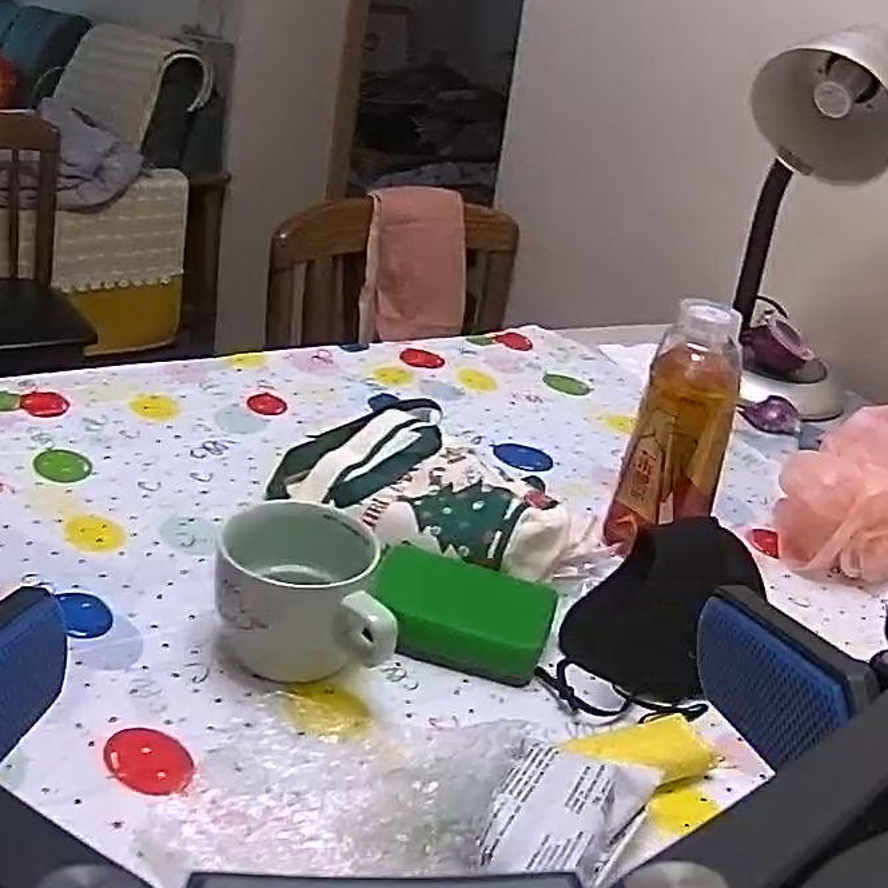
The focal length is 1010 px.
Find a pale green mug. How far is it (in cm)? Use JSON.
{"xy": [302, 590], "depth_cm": 48.7}
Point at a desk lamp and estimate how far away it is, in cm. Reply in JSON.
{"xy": [848, 111], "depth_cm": 80.1}
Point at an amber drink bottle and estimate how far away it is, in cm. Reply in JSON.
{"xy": [683, 423], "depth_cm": 63.8}
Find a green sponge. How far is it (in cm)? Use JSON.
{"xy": [469, 626], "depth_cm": 54.8}
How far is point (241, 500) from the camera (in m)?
0.701
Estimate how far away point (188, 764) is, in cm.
45.8
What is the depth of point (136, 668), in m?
0.518
